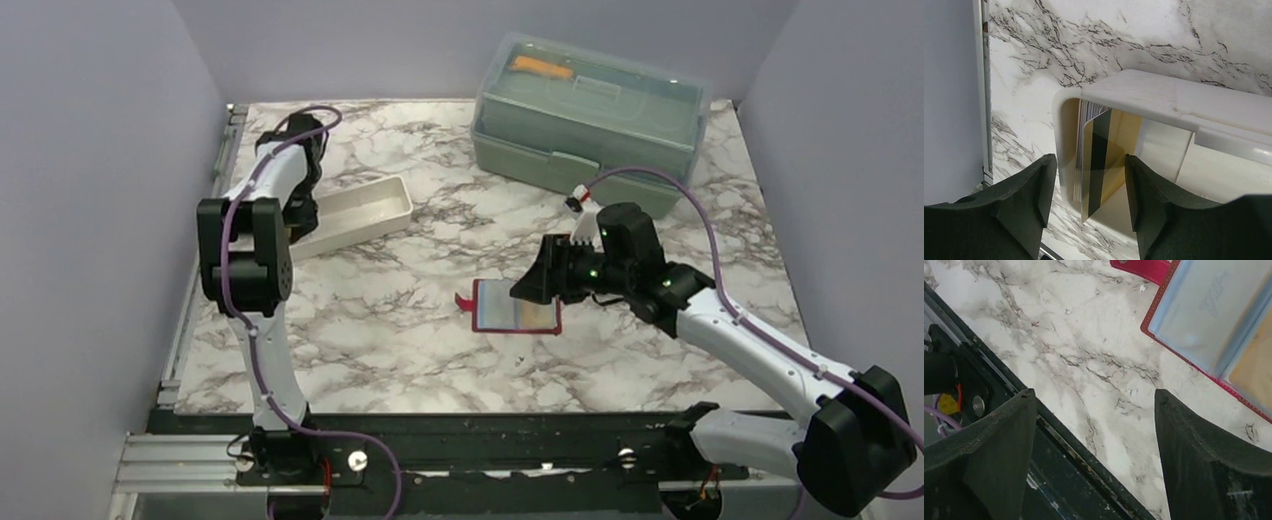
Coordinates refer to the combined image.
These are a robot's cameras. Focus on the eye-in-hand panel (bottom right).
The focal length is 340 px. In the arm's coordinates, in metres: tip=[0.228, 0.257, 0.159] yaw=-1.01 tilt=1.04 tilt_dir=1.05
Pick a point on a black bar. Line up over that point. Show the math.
Black bar: pixel (1070, 478)
Spot straight below the gripper: (1216, 375)
Gap right in the picture ≈ -0.174 m
Gap up in the picture ≈ -0.121 m
Picture right, in the arm's axes = (cos(yaw), sin(yaw)) = (cos(-1.01), sin(-1.01)) = (0.532, -0.847)
Picture up, in the arm's axes = (-sin(yaw), cos(yaw)) = (0.847, 0.532)
Move = gap right * picture right + gap up * picture up = -0.174 * (0.532, -0.847) + (-0.121) * (0.847, 0.532) = (-0.195, 0.083) m
New position = tip + move = (0.228, 0.257) + (-0.195, 0.083) = (0.033, 0.340) m
Distance to move = sqrt((-0.195)^2 + 0.083^2) = 0.212 m
Lined up before the move (within 0.02 m)? 0.212 >= 0.02, so no
